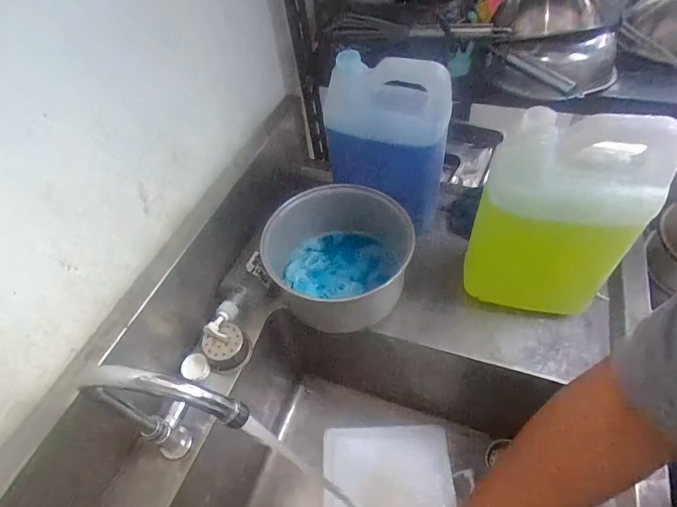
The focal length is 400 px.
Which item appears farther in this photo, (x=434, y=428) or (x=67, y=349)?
(x=434, y=428)

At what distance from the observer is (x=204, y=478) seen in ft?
2.473

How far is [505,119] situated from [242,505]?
3.700 ft

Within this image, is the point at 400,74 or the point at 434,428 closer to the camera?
the point at 400,74

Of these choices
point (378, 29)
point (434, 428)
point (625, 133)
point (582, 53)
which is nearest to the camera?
point (625, 133)

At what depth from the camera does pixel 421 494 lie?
77.1cm

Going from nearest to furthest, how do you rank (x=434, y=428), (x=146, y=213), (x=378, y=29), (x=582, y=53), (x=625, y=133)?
(x=625, y=133)
(x=146, y=213)
(x=582, y=53)
(x=378, y=29)
(x=434, y=428)

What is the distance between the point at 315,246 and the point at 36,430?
47.9cm

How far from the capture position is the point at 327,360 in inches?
35.36

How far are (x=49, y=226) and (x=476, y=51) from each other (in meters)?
0.662

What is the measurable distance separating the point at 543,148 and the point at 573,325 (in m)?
0.318

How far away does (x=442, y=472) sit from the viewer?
0.783 metres

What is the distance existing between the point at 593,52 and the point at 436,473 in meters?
0.784

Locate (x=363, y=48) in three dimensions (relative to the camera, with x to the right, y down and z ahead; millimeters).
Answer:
(49, -400, 786)

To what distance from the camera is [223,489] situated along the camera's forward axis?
2.498 feet

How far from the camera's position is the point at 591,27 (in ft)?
2.082

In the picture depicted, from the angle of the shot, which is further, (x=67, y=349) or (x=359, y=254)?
(x=359, y=254)

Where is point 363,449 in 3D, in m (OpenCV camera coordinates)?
(0.051, 0.393, 0.808)

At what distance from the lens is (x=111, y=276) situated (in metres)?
0.530

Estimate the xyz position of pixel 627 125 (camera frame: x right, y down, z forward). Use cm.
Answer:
(31.7, -14.1, 44.2)

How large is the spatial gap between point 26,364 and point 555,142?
0.633 meters

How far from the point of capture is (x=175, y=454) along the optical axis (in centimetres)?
56.7

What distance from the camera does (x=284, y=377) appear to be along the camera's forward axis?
2.942 feet
